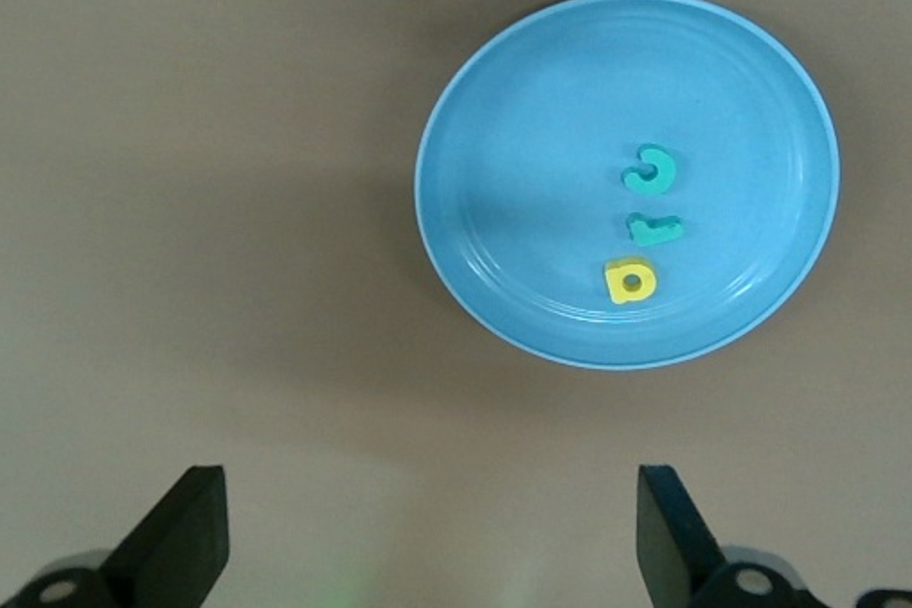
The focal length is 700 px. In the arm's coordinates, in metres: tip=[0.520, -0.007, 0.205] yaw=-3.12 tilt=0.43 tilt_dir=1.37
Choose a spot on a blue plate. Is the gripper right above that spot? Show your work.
Blue plate: pixel (538, 126)
Going straight down, the gripper lands at: (498, 141)
Offset right in the image ≈ 0.019 m
Offset up in the image ≈ 0.008 m
Image right, in the arm's axes = (cos(yaw), sin(yaw)) = (cos(-3.12), sin(-3.12)) = (-1.000, -0.022)
Image up, in the arm's axes = (-sin(yaw), cos(yaw)) = (0.022, -1.000)
Move = offset right · image right + offset up · image up = 0.019 · (-1.000, -0.022) + 0.008 · (0.022, -1.000) = (-0.019, -0.008) m
Target = tip + move = (0.520, -0.007) + (-0.019, -0.008) = (0.501, -0.015) m
Distance to move = √((-0.019)² + (-0.008)²) = 0.021 m
Lined up (within 0.02 m)? 0.021 ≥ 0.02, so no
